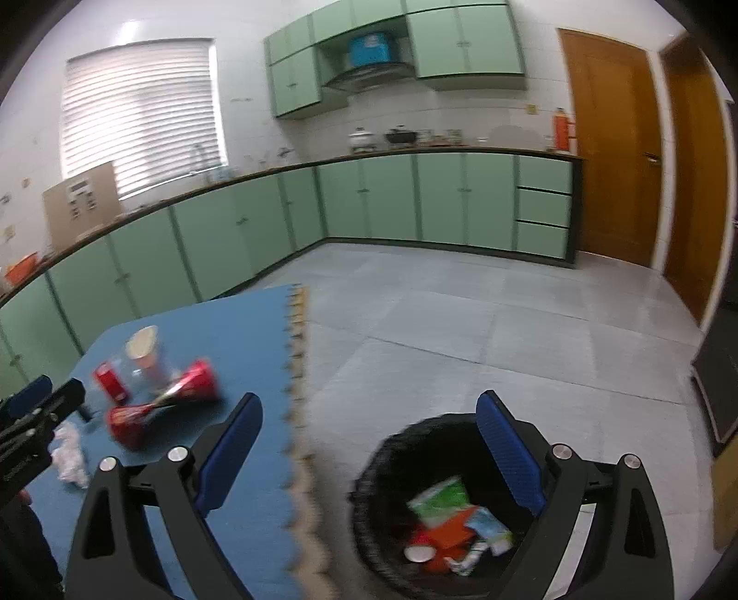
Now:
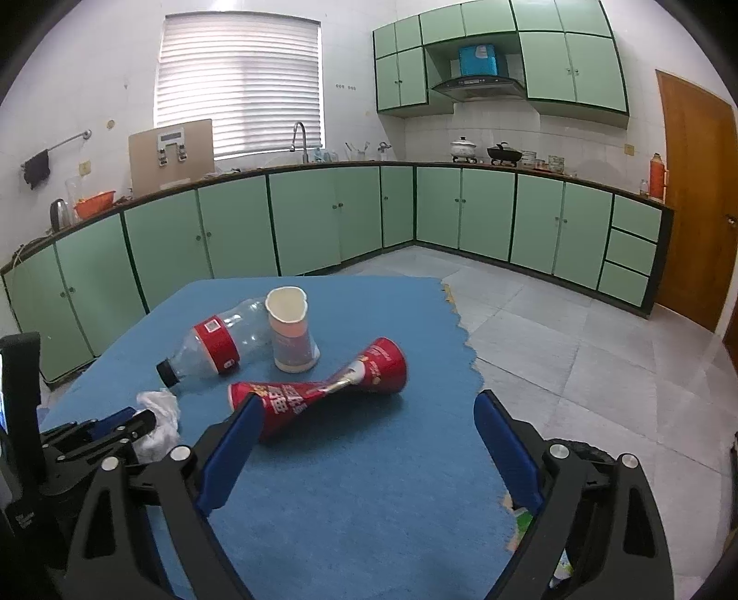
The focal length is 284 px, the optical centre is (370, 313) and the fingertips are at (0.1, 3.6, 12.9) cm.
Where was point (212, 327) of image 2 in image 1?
[103, 370]
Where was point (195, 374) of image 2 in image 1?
[103, 408]
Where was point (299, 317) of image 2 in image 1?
[145, 352]
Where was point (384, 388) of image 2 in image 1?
[201, 397]
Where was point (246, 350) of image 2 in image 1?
[134, 382]
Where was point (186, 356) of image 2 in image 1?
[93, 396]
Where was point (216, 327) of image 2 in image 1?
[105, 370]
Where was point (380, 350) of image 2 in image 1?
[196, 367]
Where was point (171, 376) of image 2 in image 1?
[86, 415]
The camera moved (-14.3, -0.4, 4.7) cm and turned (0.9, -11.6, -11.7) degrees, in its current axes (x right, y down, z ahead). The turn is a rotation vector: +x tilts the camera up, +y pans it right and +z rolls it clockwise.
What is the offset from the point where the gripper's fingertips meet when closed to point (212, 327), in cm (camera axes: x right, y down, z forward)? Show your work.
Match in image 1: (103, 370)
Lens distortion: too large to triangulate
Depth by eye ≈ 26.6 cm
Right of the camera ≈ -16.6 cm
Down from the camera ≈ 1.4 cm
From the fingertips = (right, down, depth) - fingertips = (-16.6, 1.4, 26.6) - (0.1, 3.6, 12.9) = (-16.7, -2.2, 13.7) cm
Between the fingers? no
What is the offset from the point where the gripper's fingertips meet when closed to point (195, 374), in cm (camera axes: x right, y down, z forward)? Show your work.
Match in image 1: (103, 408)
Lens distortion: too large to triangulate
Depth by eye ≈ 25.8 cm
Right of the camera ≈ -18.7 cm
Down from the camera ≈ 6.5 cm
From the fingertips = (right, down, depth) - fingertips = (-18.7, 6.5, 25.8) - (0.1, 3.6, 12.9) = (-18.8, 2.9, 12.9) cm
Between the fingers? no
